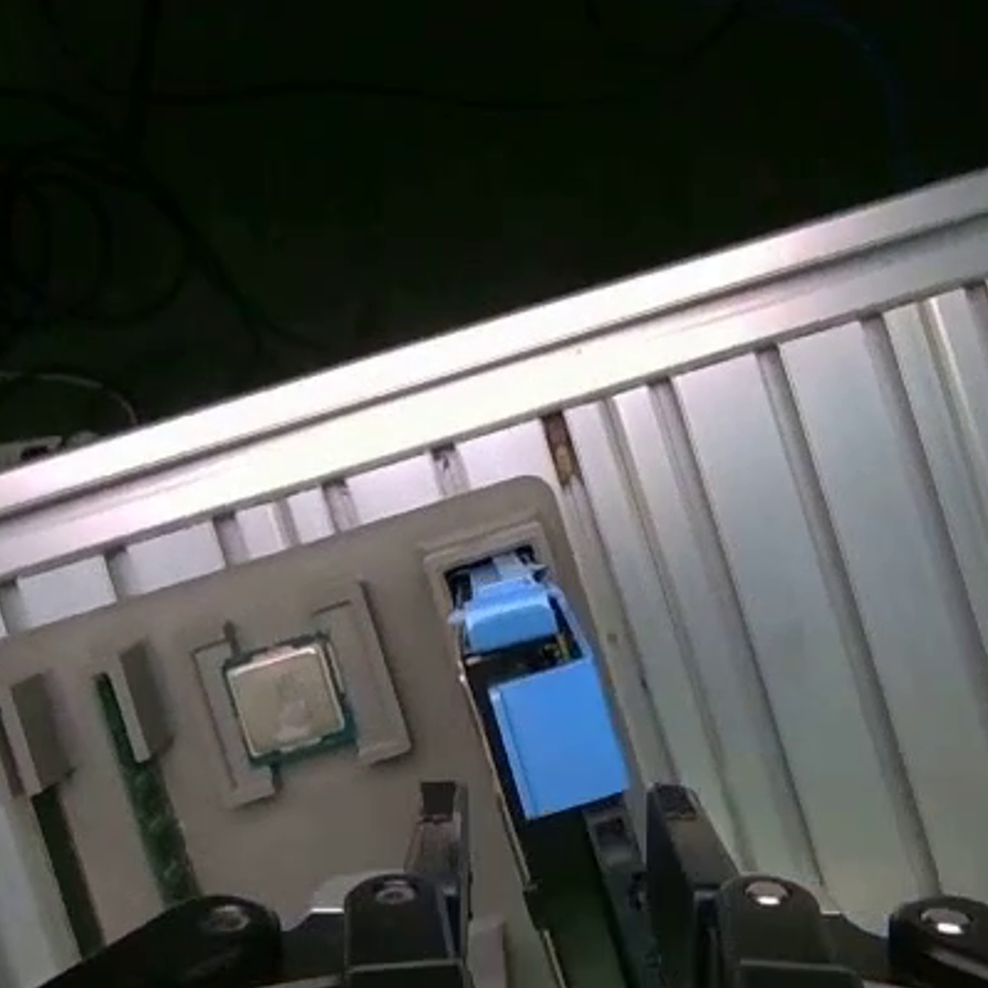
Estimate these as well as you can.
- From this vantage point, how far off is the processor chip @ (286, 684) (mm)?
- approximately 319 mm
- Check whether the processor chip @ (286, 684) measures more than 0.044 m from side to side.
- no
